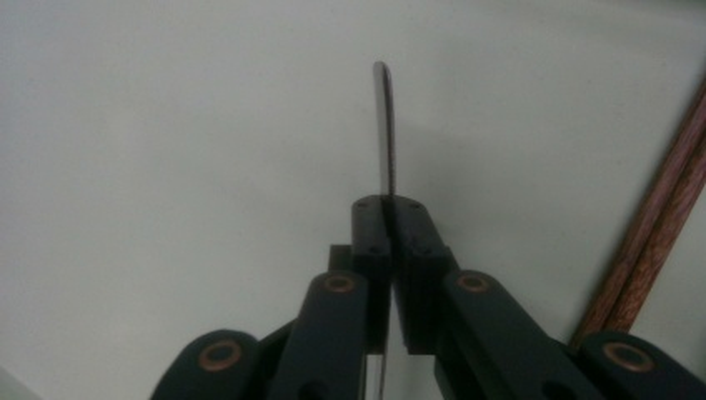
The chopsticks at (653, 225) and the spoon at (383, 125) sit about 3 inches from each other.
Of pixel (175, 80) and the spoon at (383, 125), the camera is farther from pixel (175, 80).
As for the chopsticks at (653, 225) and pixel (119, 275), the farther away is pixel (119, 275).
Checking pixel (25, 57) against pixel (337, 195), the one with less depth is pixel (337, 195).
